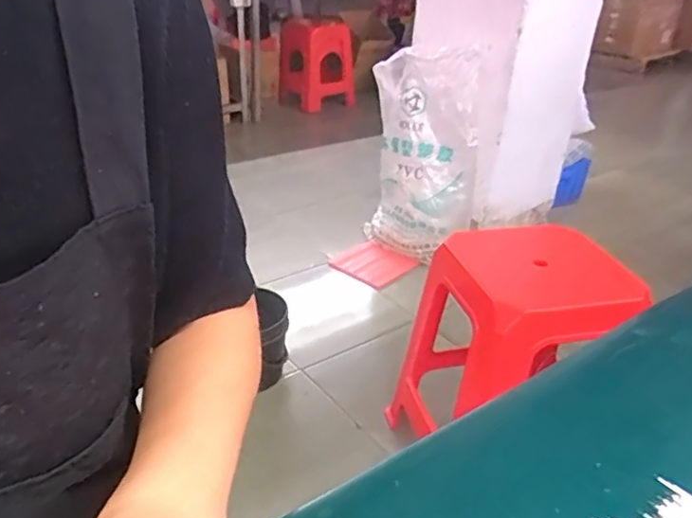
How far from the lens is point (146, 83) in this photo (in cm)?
23.7

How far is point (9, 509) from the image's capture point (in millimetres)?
245

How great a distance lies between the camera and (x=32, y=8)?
0.668 ft

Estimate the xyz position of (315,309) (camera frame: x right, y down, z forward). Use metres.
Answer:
(-0.093, 0.152, 1.773)

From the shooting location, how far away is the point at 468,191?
1765mm

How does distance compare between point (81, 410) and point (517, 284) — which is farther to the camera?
point (517, 284)

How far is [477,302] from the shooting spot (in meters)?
0.944

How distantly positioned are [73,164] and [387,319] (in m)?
1.458

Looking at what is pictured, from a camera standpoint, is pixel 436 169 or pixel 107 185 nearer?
pixel 107 185

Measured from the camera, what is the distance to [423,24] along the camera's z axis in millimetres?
1742

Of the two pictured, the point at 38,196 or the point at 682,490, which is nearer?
the point at 38,196

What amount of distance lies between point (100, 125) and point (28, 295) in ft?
0.227

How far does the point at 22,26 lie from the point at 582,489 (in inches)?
12.46

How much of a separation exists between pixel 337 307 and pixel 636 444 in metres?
1.458

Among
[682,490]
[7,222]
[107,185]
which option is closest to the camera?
[7,222]

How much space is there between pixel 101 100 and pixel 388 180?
5.671 feet

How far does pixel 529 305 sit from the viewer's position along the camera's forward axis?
894mm

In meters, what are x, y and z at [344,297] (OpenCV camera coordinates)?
(-0.005, 0.119, 1.793)

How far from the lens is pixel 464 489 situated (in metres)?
0.301

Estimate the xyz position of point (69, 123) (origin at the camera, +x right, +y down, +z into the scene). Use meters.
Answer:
(-0.101, -0.050, 0.217)

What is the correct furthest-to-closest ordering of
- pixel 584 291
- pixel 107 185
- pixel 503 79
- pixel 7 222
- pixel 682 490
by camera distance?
pixel 503 79
pixel 584 291
pixel 682 490
pixel 107 185
pixel 7 222

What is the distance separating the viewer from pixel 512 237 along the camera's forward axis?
3.543 ft

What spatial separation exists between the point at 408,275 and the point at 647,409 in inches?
59.49
